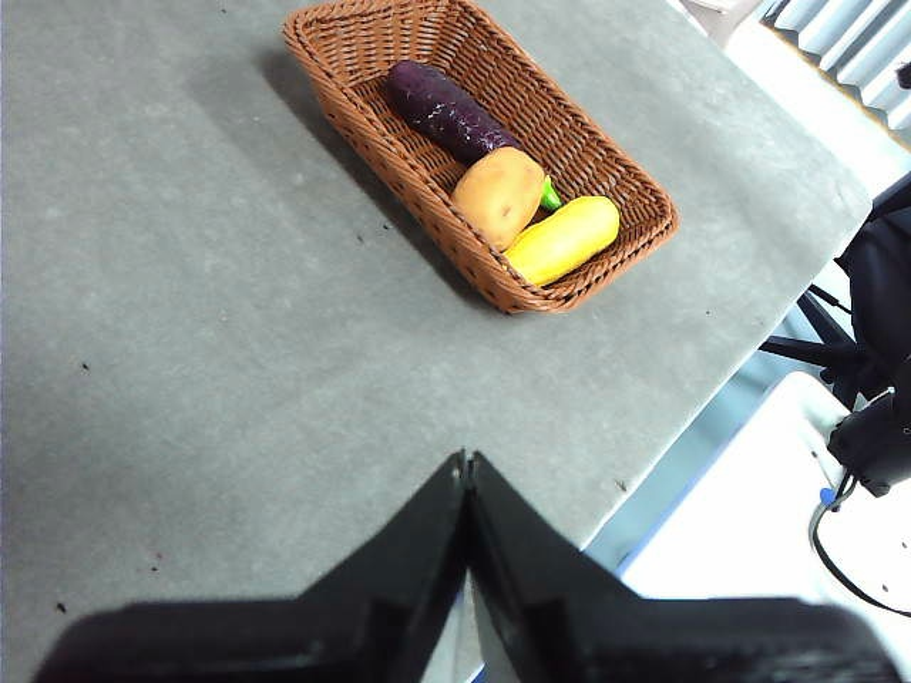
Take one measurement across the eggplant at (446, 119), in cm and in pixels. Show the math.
Real size ≈ 4.7 cm
Opposite edges: (431, 138), (467, 93)
Apparent size = √((467 - 431)² + (138 - 93)²) = 58 px
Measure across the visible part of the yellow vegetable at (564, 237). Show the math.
Real size ≈ 4.2 cm
Opposite edges: (550, 215), (581, 263)
Apparent size = √((581 - 550)² + (263 - 215)²) = 57 px
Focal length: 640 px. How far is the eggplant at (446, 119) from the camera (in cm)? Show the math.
Depth = focal length × real size / apparent size = 640 × 4.7 / 58 = 51.9 cm
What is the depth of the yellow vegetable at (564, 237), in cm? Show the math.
Depth = focal length × real size / apparent size = 640 × 4.2 / 57 = 47.2 cm
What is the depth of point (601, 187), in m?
0.537
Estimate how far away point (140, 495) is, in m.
0.318
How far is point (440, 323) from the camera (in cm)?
44.5
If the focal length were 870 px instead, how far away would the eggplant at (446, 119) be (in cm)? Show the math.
Depth = focal length × real size / apparent size = 870 × 4.7 / 58 = 70.5 cm
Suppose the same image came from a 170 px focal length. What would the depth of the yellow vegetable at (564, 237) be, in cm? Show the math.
Depth = focal length × real size / apparent size = 170 × 4.2 / 57 = 12.5 cm
